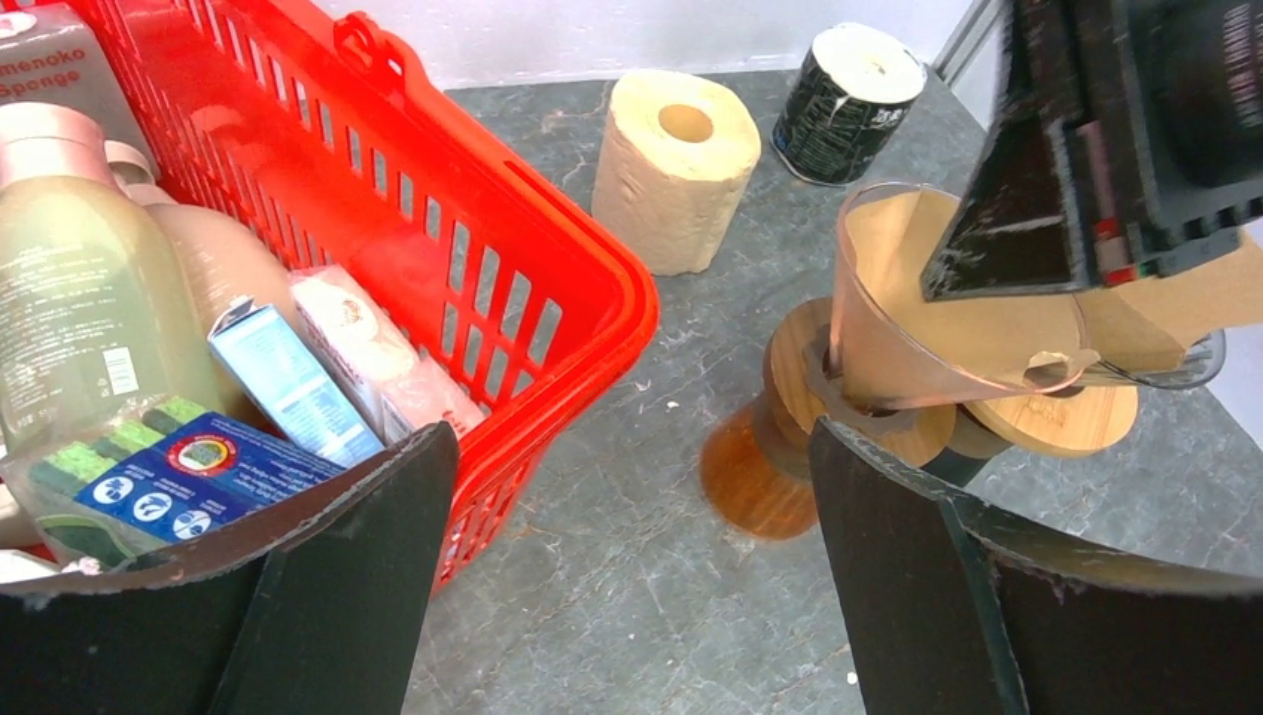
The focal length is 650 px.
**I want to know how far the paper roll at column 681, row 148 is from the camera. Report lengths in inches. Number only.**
17.2

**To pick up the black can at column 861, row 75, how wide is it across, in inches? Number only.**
3.8

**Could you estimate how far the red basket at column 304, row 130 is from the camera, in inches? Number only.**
10.7

